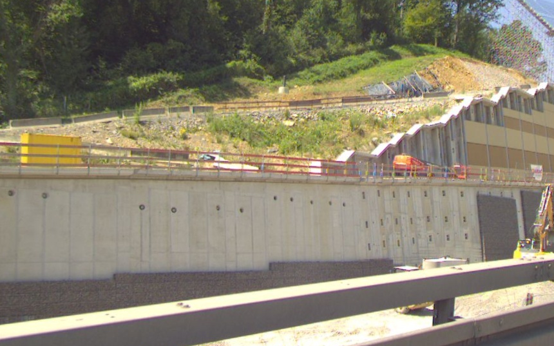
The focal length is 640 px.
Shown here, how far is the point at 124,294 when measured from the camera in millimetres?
34089

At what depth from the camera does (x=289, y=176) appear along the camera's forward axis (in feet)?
141

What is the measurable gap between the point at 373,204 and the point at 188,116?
1864cm

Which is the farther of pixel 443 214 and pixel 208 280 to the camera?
pixel 443 214

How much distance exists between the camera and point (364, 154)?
5759 centimetres

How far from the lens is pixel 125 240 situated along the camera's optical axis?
114ft

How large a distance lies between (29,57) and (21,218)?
41.6 m

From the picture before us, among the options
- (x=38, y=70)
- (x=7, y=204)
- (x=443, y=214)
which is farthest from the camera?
(x=38, y=70)

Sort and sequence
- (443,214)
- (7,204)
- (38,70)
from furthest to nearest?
(38,70)
(443,214)
(7,204)

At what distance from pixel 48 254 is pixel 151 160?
42.4ft

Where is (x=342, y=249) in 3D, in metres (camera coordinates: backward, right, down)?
(-46.20, 4.78, 5.37)

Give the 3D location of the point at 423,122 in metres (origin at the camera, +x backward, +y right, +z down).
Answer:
(-62.91, 14.57, -4.83)

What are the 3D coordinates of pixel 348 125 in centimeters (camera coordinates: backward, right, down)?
(-6262, 710, -441)

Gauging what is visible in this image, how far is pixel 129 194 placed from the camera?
35485 mm

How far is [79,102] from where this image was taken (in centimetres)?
6363

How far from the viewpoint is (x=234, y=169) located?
1850 inches

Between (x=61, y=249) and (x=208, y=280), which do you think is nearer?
(x=61, y=249)

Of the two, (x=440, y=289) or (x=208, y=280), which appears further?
(x=440, y=289)

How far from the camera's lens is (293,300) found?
40545mm

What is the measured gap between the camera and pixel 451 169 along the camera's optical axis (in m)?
58.7

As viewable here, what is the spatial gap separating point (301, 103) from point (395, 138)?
10543mm

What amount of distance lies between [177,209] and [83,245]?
607 cm

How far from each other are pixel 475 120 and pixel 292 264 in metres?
36.7
